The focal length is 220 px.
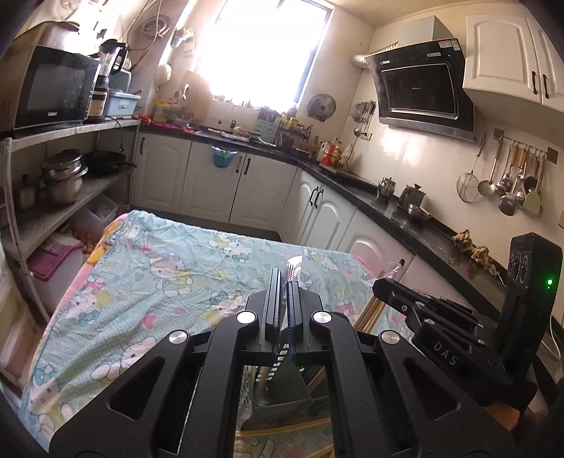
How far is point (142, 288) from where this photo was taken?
1.077ft

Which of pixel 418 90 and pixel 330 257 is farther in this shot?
pixel 418 90

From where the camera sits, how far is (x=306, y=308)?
88 millimetres

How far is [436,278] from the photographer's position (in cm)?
50.8

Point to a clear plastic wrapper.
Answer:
(293,268)

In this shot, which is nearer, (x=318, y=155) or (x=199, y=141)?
(x=199, y=141)

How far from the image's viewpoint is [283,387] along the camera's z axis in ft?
0.650

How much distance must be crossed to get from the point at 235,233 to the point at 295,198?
1.732 feet

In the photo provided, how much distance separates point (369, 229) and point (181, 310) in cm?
74.9

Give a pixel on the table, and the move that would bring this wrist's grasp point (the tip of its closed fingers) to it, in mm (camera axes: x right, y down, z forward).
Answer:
[148, 268], offset (-271, 54, 248)

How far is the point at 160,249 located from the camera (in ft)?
1.446

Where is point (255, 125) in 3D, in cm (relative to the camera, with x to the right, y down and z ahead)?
(-24.8, -94.0, 191.0)

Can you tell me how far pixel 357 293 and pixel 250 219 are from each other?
132.3 cm

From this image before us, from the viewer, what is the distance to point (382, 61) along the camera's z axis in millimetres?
1086

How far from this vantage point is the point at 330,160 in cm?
181.1

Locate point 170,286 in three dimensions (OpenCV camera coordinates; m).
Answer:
(-0.211, 0.117, 0.361)

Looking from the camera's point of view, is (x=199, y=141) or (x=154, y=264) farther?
(x=199, y=141)

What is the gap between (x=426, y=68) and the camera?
0.801m

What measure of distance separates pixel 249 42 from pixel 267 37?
0.643 ft
